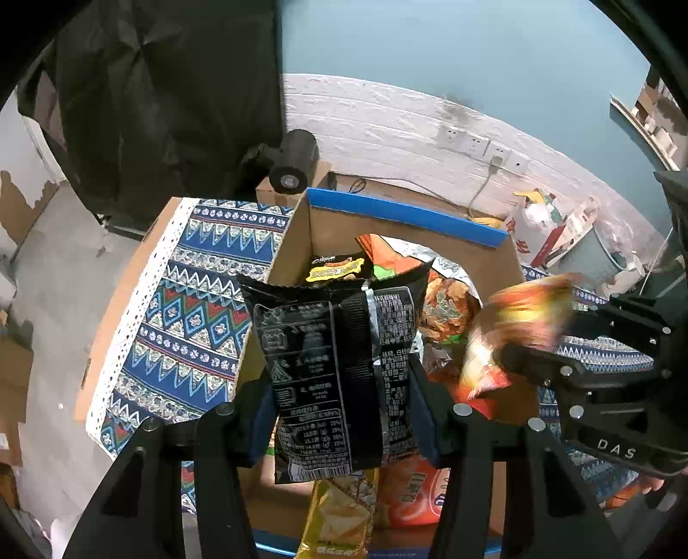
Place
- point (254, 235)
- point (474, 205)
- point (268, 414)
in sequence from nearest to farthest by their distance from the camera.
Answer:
1. point (268, 414)
2. point (254, 235)
3. point (474, 205)

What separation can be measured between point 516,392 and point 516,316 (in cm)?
10.7

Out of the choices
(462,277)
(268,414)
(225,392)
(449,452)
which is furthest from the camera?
(225,392)

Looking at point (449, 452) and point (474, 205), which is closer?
point (449, 452)

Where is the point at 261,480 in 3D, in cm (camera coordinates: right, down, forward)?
(-8.1, 18.9, 20.4)

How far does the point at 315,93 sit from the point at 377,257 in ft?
2.304

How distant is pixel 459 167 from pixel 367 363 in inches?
35.06

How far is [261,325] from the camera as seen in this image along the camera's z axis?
0.315 feet

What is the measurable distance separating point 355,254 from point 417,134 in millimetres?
654

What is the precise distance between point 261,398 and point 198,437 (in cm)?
2.7

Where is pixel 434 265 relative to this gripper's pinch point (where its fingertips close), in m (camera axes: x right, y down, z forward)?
(0.076, -0.055, 0.078)

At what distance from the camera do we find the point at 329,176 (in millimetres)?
925

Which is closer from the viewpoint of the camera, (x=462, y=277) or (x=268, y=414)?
(x=268, y=414)

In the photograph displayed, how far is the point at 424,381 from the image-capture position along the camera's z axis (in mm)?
92

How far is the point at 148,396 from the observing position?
0.231 metres

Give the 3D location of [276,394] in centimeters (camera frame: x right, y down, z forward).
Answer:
(-2.5, 4.0, 9.3)

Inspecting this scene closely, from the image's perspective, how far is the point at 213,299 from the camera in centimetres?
30.5

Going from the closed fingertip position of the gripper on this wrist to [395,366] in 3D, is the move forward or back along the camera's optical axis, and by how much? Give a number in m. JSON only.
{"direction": "back", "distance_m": 0.029}

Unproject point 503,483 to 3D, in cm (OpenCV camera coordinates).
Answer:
(13.8, 16.6, 14.8)

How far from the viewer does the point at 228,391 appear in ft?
0.849

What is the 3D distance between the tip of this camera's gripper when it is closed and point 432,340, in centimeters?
9.1

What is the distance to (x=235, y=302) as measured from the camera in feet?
1.009

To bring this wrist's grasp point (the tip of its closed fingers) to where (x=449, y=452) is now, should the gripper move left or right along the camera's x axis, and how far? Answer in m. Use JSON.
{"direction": "right", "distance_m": 0.031}

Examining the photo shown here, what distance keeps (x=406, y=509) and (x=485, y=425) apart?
0.531 feet

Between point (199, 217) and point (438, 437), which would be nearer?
point (438, 437)

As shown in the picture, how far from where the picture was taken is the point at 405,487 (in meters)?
0.157

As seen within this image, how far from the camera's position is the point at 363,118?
2.309 ft
